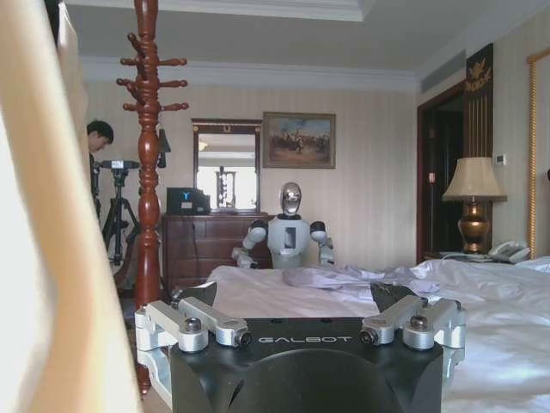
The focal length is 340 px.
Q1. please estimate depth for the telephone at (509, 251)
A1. Approx. 2.23 m

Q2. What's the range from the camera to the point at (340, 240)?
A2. Approx. 3.82 m

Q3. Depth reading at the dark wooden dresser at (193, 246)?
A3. Approx. 3.16 m

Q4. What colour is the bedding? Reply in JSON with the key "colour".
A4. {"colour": "white"}

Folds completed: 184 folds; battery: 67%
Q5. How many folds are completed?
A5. 184 folds have been completed.

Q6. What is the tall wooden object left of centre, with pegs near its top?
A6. a coat stand

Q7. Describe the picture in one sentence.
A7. A gripper faces a bed with rumpled white bedding in a bedroom, with a humanoid robot on the far side and a person near a tripod at the left.

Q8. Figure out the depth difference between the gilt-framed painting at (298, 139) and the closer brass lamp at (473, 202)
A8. Approx. 1.18 m

